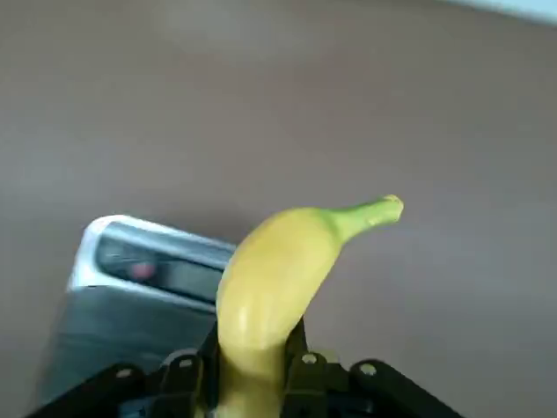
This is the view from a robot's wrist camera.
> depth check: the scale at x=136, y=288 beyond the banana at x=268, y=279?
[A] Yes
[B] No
A
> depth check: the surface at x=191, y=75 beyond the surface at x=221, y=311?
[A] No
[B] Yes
B
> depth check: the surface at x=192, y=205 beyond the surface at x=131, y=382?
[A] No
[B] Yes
B
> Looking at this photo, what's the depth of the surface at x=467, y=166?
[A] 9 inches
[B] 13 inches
B
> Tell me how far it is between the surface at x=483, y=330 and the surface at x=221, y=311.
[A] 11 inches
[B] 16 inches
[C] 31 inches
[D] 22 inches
A
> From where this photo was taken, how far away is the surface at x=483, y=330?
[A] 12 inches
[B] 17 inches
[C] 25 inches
A
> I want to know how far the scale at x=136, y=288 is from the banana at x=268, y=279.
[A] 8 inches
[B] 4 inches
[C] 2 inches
A
